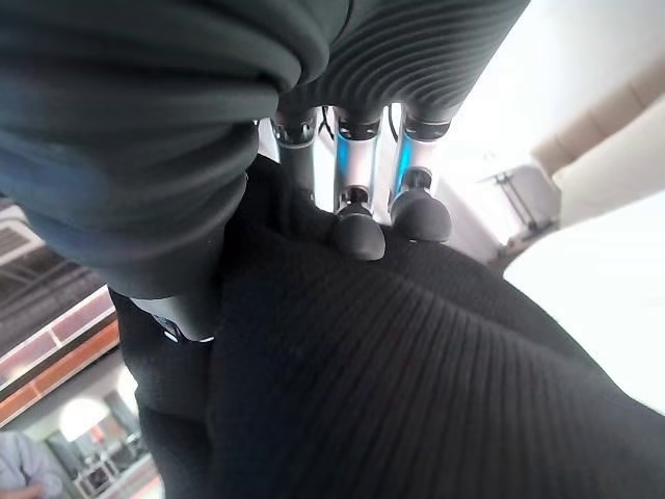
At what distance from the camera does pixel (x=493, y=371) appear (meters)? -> 0.068 m.
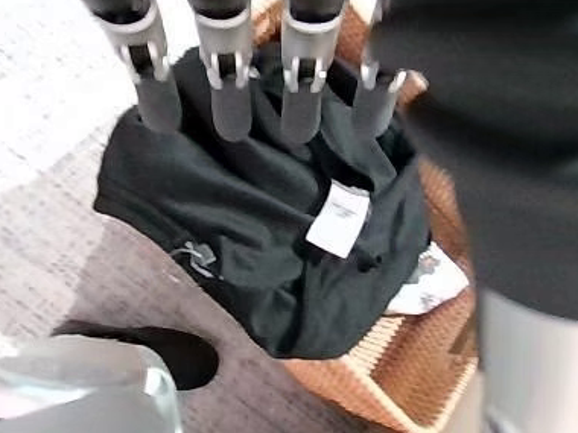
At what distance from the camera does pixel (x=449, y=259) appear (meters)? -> 0.596 m.
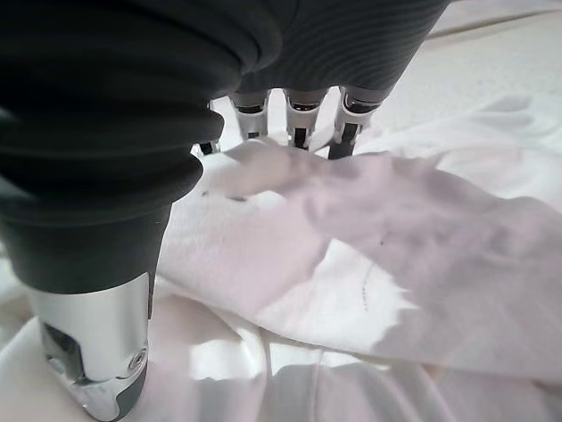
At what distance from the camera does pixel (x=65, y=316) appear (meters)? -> 0.066 m.
